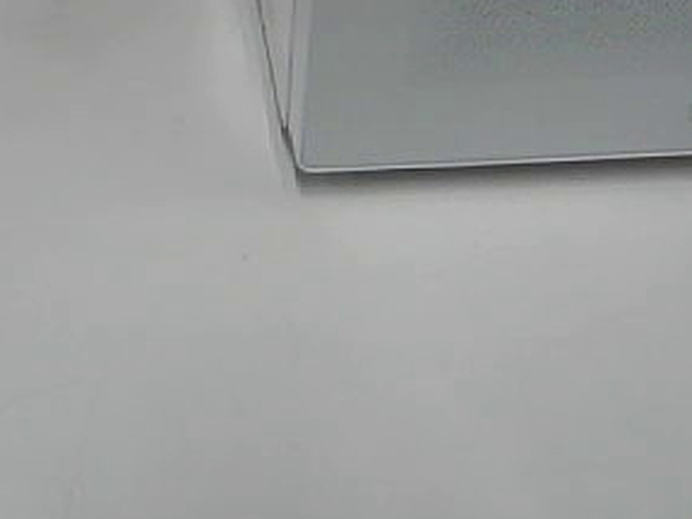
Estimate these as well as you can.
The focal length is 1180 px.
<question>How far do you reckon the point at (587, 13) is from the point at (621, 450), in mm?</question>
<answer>178 mm.</answer>
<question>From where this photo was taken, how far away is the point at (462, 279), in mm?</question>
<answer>520 mm.</answer>
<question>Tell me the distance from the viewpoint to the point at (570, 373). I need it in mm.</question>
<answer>487 mm.</answer>
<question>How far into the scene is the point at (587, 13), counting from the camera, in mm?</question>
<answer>504 mm.</answer>
